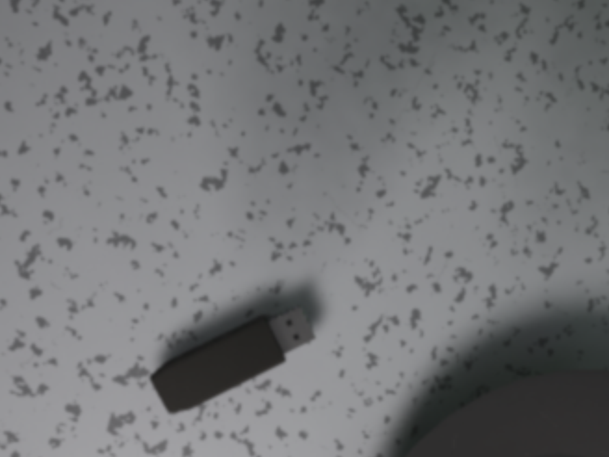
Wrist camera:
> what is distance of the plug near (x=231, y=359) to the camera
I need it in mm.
139mm.
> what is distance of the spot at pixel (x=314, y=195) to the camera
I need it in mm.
153mm.
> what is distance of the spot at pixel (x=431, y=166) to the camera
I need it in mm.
157mm.
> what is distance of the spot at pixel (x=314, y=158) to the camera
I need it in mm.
154mm.
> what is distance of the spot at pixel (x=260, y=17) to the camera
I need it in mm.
155mm.
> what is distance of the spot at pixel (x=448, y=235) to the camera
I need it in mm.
156mm.
